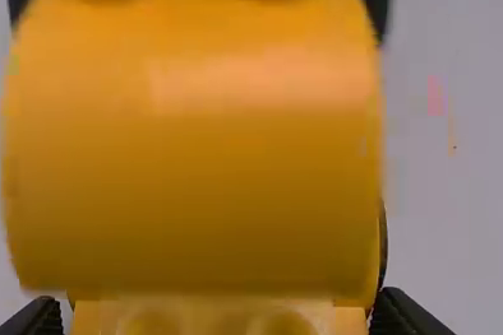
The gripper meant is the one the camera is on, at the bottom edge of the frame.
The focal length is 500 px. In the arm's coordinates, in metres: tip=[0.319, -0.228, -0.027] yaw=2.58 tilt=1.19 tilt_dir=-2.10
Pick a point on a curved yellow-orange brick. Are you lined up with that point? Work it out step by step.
Curved yellow-orange brick: at (193, 138)
Where the gripper would land if lowered straight down: (216, 321)
Error right in the image: about 0.004 m
Error up in the image: about -0.010 m, after correcting for the viewing angle (in raw pixels, the point is above the landing spot)
Image right, in the arm's axes = (cos(yaw), sin(yaw)) = (cos(2.58), sin(2.58)) = (-0.846, 0.533)
Image up, in the arm's axes = (-sin(yaw), cos(yaw)) = (-0.533, -0.846)
Move = error right * image right + error up * image up = 0.004 * (-0.846, 0.533) + (-0.010) * (-0.533, -0.846) = (0.002, 0.011) m
Goal = tip + move = (0.319, -0.228) + (0.002, 0.011) = (0.321, -0.217) m
Length of the move = sqrt(0.002^2 + 0.011^2) = 0.011 m
Lined up (within 0.02 m)? 0.011 < 0.02, so yes
